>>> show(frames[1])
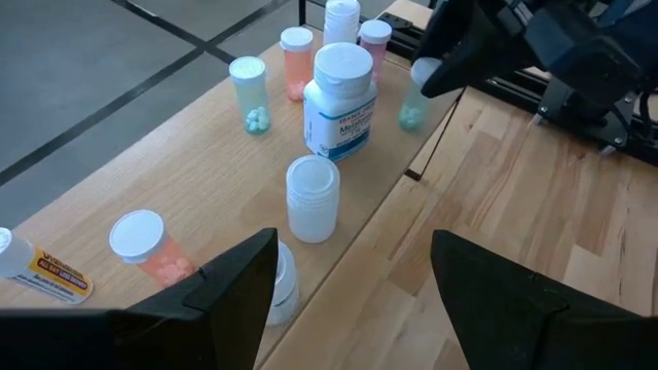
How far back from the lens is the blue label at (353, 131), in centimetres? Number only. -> 26
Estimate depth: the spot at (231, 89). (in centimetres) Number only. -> 32
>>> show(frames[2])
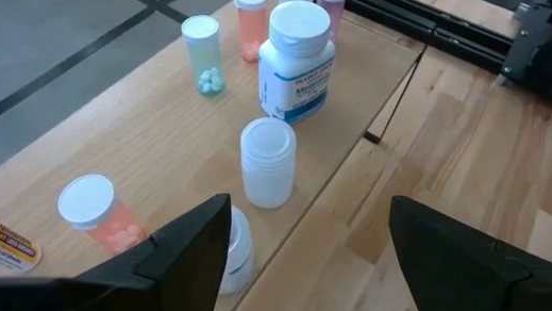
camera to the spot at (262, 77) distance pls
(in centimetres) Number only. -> 25
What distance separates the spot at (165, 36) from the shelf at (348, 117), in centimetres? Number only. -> 174
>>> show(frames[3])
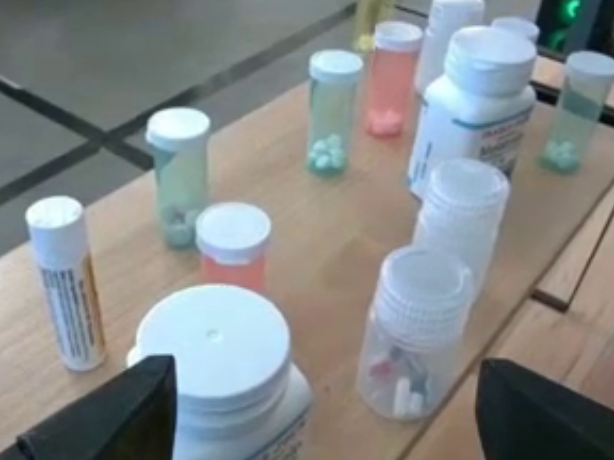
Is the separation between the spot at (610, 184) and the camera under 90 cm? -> Yep
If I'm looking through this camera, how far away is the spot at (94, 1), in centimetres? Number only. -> 301
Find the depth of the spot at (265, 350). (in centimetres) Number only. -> 17
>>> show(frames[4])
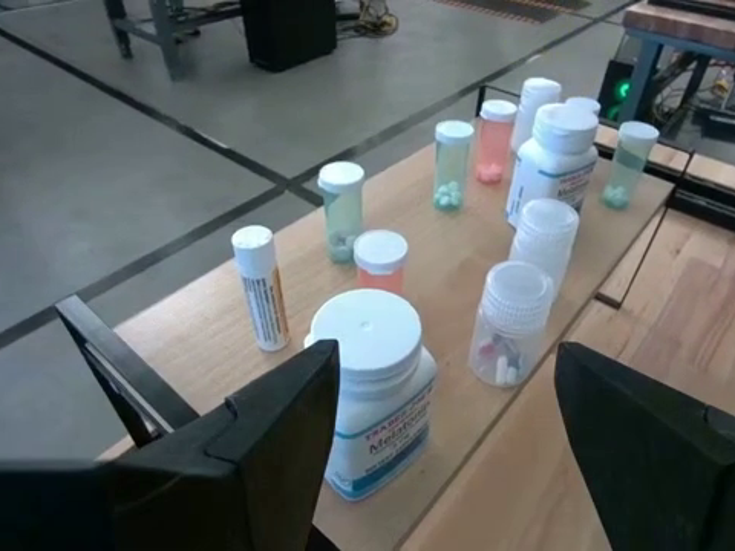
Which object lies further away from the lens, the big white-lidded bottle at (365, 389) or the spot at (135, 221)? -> spot at (135, 221)
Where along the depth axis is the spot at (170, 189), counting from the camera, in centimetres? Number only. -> 221
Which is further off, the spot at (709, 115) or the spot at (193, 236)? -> spot at (709, 115)
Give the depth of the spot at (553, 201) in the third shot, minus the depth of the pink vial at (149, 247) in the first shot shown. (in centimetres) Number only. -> 21
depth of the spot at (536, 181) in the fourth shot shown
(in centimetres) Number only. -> 32
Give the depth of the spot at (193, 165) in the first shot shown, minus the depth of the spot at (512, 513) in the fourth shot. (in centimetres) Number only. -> -8
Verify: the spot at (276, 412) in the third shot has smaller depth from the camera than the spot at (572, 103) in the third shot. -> Yep
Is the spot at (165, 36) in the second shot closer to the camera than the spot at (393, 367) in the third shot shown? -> Nope
